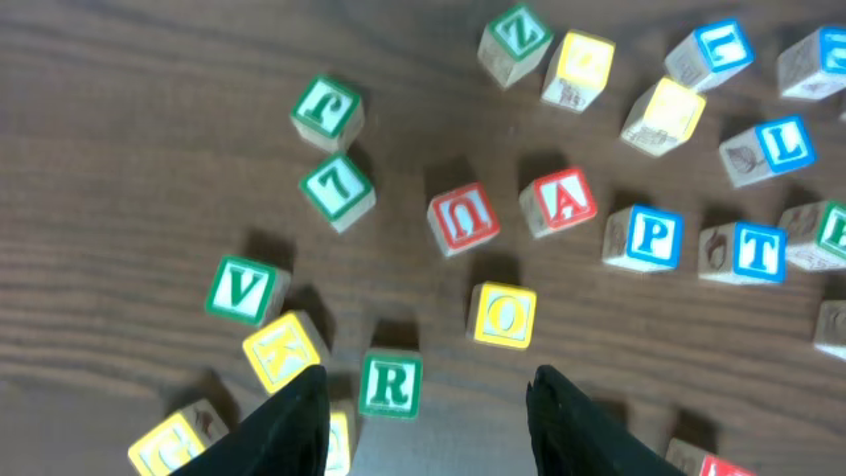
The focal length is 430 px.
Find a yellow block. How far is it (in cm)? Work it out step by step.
Position in the image: (677, 105)
Edge pixels: (650, 98), (697, 120)
Size in the image = √((697 − 650)² + (120 − 98)²) = 52 px
Actual size ≈ 3.0 cm
Depth = focal length × actual size ÷ size in the image = 430 × 3.0 ÷ 52 = 24.8 cm
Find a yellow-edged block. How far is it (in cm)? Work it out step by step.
Position in the image: (500, 321)
Edge pixels: (471, 310), (534, 320)
Size in the image = √((534 − 471)² + (320 − 310)²) = 64 px
Actual size ≈ 3.3 cm
Depth = focal length × actual size ÷ size in the image = 430 × 3.3 ÷ 64 = 22.2 cm
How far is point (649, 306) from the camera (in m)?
0.26
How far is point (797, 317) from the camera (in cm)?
26.6
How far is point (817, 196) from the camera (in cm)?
27.9
